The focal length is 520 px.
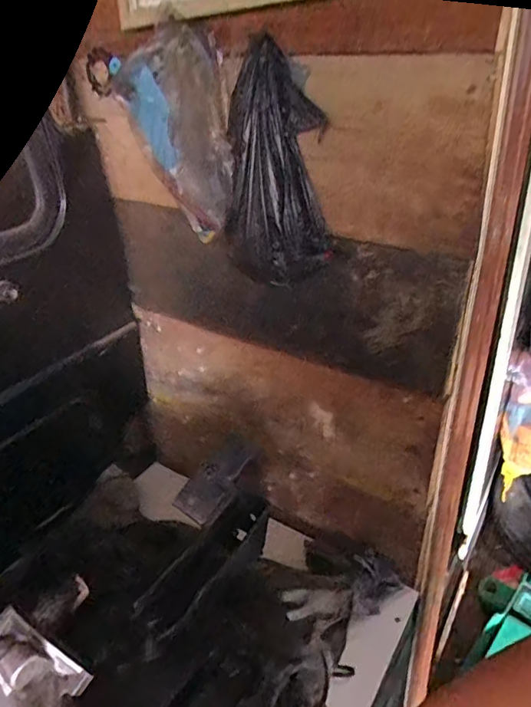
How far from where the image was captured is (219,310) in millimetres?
758

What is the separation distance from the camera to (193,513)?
0.59m

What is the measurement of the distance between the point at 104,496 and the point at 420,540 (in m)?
0.51

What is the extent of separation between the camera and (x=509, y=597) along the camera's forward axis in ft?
4.54

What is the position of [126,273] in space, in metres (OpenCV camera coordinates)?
(-0.226, -0.131, 0.841)

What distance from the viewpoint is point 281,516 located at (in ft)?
2.96

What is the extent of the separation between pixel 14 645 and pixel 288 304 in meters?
0.45

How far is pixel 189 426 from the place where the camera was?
95.2 centimetres

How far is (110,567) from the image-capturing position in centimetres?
61.2

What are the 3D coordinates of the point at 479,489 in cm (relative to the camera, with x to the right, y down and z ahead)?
(59.6, 38.0, 144.1)

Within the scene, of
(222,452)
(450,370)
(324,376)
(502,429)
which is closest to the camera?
(450,370)

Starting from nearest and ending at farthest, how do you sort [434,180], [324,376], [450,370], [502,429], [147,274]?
[434,180], [450,370], [324,376], [147,274], [502,429]

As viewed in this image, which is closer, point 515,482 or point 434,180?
point 434,180

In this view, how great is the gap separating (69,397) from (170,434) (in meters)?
0.22

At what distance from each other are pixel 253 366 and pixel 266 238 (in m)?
0.22

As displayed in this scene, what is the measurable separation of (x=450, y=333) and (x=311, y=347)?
17.7cm

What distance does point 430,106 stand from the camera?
45.6 cm

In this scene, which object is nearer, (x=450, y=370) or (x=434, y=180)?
(x=434, y=180)

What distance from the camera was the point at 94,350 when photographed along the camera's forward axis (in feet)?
2.75

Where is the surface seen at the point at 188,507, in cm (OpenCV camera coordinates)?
(-8.9, 17.7, 59.4)

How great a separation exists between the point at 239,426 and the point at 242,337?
182 millimetres

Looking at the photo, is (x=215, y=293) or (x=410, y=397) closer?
(x=410, y=397)

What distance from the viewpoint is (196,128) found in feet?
1.89
